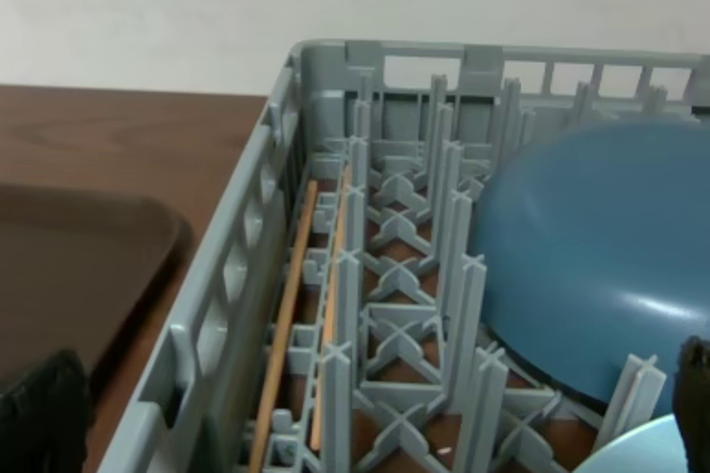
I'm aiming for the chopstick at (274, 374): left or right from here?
left
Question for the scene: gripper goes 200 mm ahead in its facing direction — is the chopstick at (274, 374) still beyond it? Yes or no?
no
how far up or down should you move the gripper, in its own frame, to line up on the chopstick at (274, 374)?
down 134 mm
